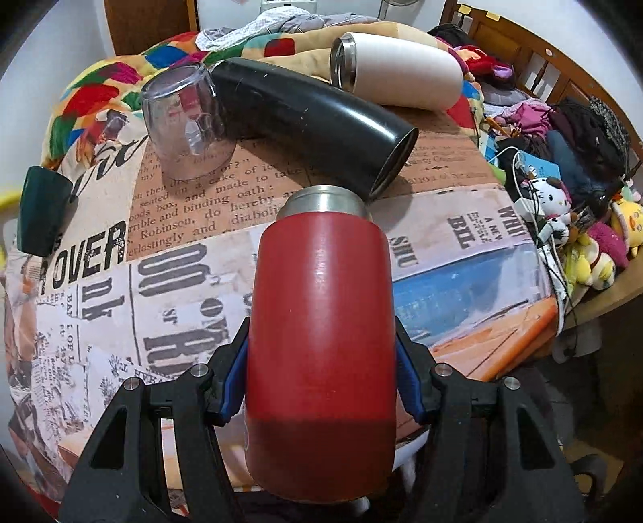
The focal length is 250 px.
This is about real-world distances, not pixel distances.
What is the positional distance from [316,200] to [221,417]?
9.1 centimetres

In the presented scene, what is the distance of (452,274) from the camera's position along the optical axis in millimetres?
160

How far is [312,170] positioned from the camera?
7.34 inches

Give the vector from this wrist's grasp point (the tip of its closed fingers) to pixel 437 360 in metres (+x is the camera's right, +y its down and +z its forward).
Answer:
(0.072, 0.029, 0.005)

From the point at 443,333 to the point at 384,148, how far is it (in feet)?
0.395

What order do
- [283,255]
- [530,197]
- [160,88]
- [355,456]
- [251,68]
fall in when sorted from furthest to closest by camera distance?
[530,197] > [251,68] > [160,88] > [283,255] > [355,456]

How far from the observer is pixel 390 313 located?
0.094 metres

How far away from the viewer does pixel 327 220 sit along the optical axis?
0.309 feet

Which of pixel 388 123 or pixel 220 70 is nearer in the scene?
pixel 388 123

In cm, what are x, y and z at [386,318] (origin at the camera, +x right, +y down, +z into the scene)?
(2.4, 2.2, 9.0)

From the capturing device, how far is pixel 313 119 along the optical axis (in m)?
0.141

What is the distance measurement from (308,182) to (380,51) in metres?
0.148

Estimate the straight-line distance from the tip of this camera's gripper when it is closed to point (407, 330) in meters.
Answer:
0.055

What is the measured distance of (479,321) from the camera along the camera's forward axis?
146 millimetres

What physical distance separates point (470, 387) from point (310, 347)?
0.185 feet

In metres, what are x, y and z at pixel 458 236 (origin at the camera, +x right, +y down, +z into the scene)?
(0.106, -0.018, 0.173)

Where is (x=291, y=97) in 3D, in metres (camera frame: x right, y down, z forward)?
(-0.022, -0.113, 0.145)

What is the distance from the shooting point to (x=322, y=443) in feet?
0.203

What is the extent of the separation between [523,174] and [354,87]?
468 millimetres

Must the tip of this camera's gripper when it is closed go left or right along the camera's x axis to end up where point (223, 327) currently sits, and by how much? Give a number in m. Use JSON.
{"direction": "left", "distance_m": 0.059}

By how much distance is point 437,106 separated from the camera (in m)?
0.218

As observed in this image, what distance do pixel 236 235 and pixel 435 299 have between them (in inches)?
5.51

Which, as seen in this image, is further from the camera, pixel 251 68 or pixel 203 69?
pixel 251 68

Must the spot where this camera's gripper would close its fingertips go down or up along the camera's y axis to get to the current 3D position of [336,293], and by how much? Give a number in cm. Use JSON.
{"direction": "up", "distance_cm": 2.3}

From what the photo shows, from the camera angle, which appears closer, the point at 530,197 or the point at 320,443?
the point at 320,443

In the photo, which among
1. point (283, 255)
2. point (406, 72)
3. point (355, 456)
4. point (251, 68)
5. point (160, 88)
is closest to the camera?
point (355, 456)

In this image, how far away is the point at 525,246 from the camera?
0.176 meters
